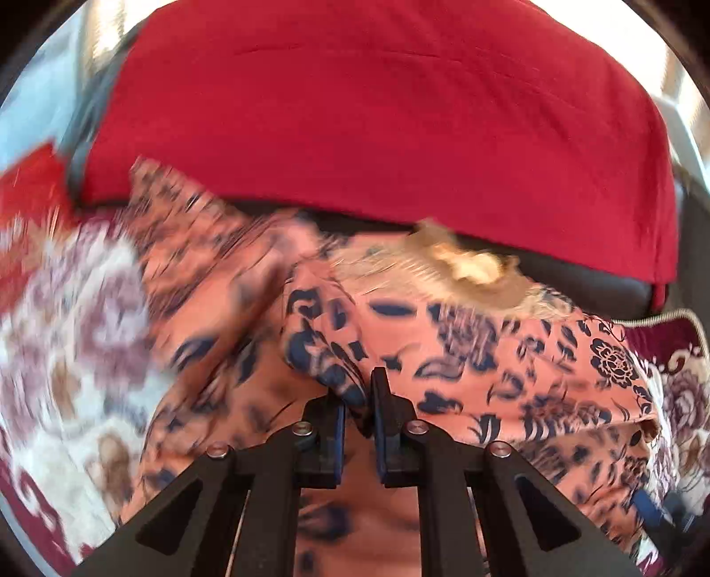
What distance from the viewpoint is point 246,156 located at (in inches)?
11.27

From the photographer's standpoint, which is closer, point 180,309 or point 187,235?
point 180,309

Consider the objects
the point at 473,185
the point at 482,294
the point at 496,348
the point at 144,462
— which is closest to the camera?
the point at 144,462

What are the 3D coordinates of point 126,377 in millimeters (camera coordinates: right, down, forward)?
(-175, 55, 151)

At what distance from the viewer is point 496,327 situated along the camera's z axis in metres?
0.210

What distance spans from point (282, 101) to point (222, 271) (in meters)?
0.254

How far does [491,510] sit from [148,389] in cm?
21.5

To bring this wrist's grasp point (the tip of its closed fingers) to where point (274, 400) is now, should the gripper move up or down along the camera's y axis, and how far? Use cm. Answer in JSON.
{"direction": "down", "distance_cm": 2.1}

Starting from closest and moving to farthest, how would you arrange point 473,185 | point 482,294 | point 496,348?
point 496,348
point 482,294
point 473,185

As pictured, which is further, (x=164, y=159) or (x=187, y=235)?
(x=164, y=159)

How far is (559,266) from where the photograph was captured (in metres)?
0.291

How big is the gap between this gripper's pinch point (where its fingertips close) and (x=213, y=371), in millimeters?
91

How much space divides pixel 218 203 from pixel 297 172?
108 mm

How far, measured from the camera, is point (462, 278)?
234mm

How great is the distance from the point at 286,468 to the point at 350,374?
50mm

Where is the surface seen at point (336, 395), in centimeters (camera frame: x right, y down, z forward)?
(-0.7, 3.4, 10.0)

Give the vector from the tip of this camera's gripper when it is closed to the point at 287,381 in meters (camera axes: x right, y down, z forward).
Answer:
(-0.040, 0.011, 0.026)

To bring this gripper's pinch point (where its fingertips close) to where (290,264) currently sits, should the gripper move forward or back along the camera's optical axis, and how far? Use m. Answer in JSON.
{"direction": "forward", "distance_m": 0.069}

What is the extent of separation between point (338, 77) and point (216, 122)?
0.170 meters

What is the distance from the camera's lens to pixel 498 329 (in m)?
0.210

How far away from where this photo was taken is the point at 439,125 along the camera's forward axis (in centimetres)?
25.9

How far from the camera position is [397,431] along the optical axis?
0.258 ft

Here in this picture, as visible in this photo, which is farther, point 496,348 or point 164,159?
point 164,159

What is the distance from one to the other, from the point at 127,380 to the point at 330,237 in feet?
0.753

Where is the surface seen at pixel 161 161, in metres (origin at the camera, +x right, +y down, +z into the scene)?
(-0.281, -0.211, 0.284)

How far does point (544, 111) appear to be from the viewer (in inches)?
8.96

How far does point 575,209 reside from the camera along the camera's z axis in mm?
264
